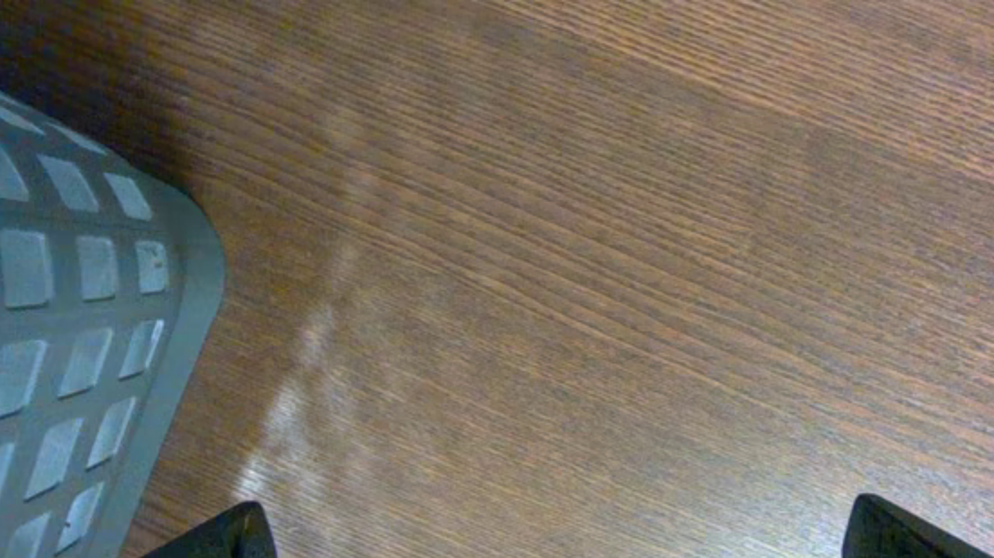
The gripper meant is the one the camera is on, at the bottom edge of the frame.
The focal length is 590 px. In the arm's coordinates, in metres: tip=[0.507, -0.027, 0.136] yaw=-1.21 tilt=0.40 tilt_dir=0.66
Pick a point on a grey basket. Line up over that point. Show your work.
Grey basket: at (103, 249)
Where the gripper would land: (602, 382)
Offset right in the image ≈ -0.150 m
Offset up in the image ≈ 0.048 m
Image right, in the arm's axes = (cos(yaw), sin(yaw)) = (cos(-1.21), sin(-1.21)) = (0.353, -0.936)
Image up, in the arm's axes = (-sin(yaw), cos(yaw)) = (0.936, 0.353)
Move = offset right × image right + offset up × image up = -0.150 × (0.353, -0.936) + 0.048 × (0.936, 0.353) = (-0.008, 0.157) m
Goal = tip + move = (0.507, -0.027) + (-0.008, 0.157) = (0.499, 0.130) m
Length of the move = √((-0.008)² + 0.157²) = 0.157 m
Lined up already (within 0.02 m)? 0.157 ≥ 0.02, so no
